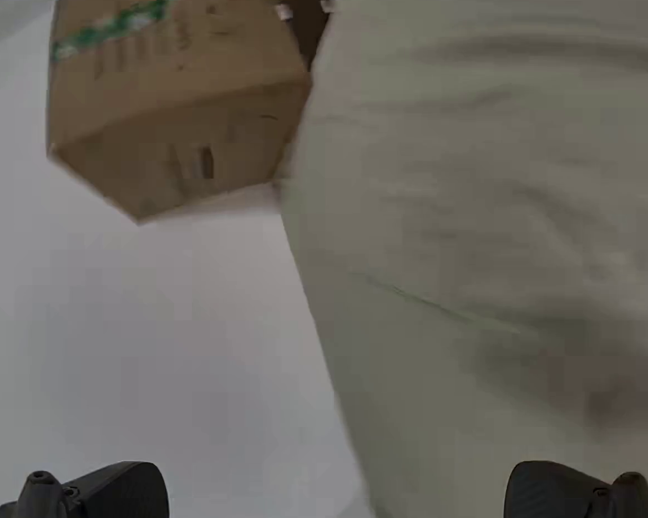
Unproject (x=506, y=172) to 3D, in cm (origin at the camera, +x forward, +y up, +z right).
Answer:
(21.2, 7.2, 13.6)

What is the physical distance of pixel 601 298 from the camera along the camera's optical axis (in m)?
0.161

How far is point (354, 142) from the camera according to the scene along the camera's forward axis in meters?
0.399

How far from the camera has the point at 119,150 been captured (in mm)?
483

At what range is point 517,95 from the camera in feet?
0.580

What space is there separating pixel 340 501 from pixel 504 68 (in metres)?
1.442

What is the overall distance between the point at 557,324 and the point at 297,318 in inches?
37.65

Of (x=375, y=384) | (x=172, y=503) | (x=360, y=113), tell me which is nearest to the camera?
(x=360, y=113)

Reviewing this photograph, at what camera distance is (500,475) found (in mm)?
303

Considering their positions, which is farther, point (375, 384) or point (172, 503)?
point (172, 503)

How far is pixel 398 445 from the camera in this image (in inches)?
24.81

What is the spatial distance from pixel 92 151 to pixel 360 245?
495 mm

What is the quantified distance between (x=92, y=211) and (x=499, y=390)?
1219mm

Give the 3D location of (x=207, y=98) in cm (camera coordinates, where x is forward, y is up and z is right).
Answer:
(49.9, 29.2, -20.2)

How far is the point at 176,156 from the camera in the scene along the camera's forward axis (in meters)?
0.611

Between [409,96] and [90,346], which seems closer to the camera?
[409,96]

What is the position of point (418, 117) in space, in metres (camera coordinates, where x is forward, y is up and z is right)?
(0.274, 0.137, 0.086)

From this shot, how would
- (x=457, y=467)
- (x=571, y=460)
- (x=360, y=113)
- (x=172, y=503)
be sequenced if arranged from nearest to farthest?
(x=571, y=460) < (x=360, y=113) < (x=457, y=467) < (x=172, y=503)

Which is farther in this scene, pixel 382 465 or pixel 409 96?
pixel 382 465

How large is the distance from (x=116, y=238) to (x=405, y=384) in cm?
99.9

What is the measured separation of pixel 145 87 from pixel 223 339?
2.620 feet

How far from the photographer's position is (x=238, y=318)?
1.033 m

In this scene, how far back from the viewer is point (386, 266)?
43.3cm
